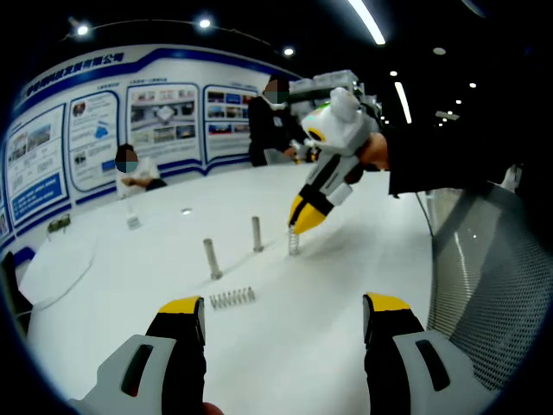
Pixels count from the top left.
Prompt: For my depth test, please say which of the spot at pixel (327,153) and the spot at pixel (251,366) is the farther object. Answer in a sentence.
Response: Out of the spot at pixel (327,153) and the spot at pixel (251,366), the one further from the camera is the spot at pixel (327,153).

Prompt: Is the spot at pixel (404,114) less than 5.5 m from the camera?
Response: Yep.

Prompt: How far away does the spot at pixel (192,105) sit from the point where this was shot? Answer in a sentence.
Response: The camera depth at the spot at pixel (192,105) is 1.8 m.

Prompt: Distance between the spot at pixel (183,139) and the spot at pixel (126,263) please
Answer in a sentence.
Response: The real-world distance between the spot at pixel (183,139) and the spot at pixel (126,263) is approximately 2.1 m.

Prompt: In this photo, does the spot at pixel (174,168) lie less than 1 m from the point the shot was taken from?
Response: Nope.

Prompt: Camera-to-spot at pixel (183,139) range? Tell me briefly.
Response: The spot at pixel (183,139) sits 1.9 m from the camera.

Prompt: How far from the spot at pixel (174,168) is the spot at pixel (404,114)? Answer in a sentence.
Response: The vector from the spot at pixel (404,114) to the spot at pixel (174,168) has a length of 4.7 m.

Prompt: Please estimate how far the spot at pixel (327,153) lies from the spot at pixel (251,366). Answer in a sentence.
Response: The real-world distance between the spot at pixel (327,153) and the spot at pixel (251,366) is approximately 0.3 m.

